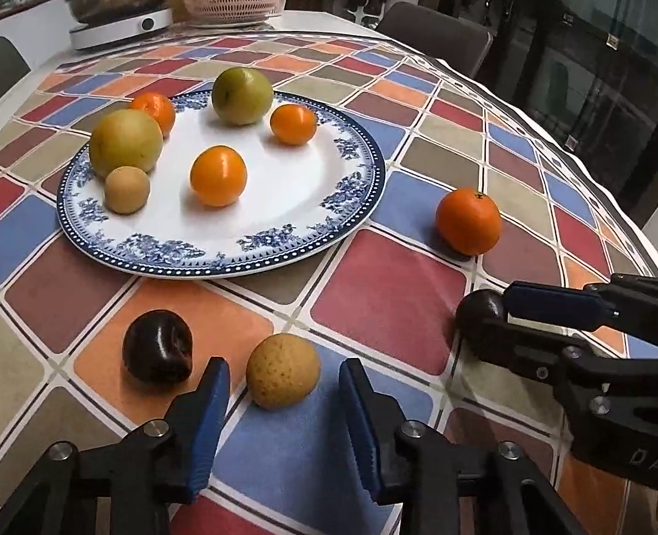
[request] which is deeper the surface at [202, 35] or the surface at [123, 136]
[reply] The surface at [202, 35].
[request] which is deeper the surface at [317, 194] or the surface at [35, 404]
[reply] The surface at [317, 194].
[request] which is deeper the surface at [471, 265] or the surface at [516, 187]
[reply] The surface at [516, 187].
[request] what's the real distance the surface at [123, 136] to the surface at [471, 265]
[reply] Around 8.5 inches.
